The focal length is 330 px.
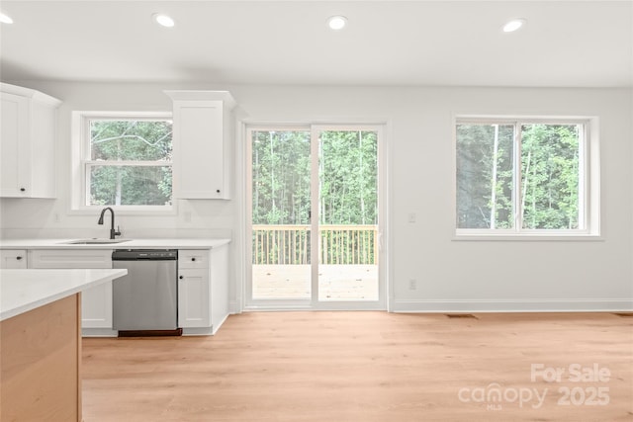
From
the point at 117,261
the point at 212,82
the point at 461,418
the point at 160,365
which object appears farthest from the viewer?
the point at 212,82

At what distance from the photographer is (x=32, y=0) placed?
8.04ft

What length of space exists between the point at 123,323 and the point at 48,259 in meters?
0.87

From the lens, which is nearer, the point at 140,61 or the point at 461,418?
the point at 461,418

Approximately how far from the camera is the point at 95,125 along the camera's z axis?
3877 mm

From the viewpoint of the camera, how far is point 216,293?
129 inches

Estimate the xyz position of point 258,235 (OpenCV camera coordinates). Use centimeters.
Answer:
(-70, 30, 406)

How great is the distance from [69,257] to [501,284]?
14.6ft

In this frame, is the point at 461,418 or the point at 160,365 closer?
the point at 461,418

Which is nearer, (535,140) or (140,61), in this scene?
(140,61)

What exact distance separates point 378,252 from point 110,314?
2802 mm

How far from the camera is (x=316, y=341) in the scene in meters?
2.93

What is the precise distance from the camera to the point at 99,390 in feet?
7.00

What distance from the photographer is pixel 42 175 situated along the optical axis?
348 cm

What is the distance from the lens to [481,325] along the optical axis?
10.9 ft

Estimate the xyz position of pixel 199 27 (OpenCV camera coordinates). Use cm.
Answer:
(-96, -151, 274)

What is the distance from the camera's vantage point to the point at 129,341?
2.96 meters

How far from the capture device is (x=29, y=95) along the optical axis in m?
3.32

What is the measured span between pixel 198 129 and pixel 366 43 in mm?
1825

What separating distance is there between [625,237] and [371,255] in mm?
2921

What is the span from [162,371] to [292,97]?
2.95 metres

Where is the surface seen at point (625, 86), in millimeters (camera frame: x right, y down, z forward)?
(3543, -1428, 3830)

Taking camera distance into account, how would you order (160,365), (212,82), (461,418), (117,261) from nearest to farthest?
(461,418) → (160,365) → (117,261) → (212,82)
